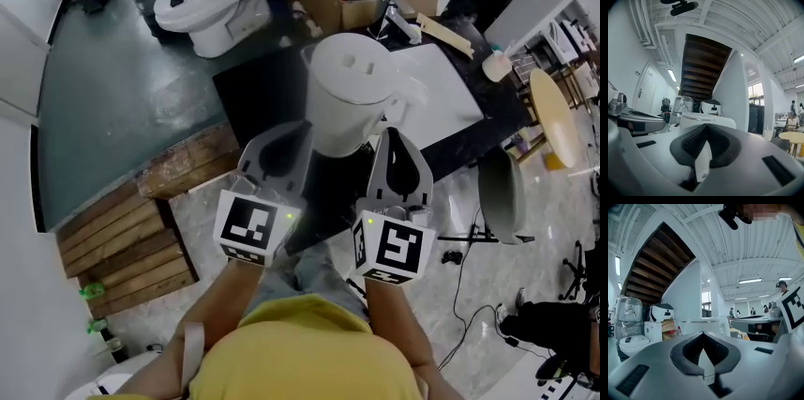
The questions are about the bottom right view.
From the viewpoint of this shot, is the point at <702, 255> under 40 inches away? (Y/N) N
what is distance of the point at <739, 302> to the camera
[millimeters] 4456
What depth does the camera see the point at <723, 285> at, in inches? 143
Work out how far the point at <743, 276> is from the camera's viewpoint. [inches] 105
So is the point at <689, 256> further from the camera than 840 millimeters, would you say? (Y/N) Y
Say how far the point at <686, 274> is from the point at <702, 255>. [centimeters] 76
